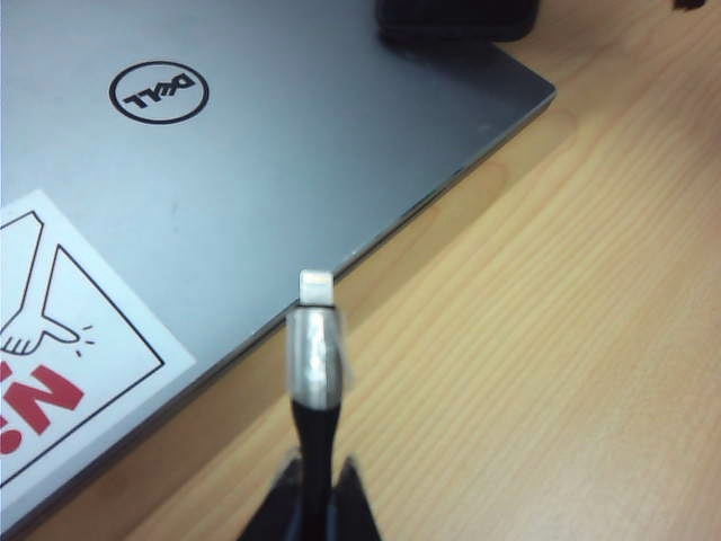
- How long is a straight line from the fingertips to the white red-lettered sticker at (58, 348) (centimetres)?
- 10.8 cm.
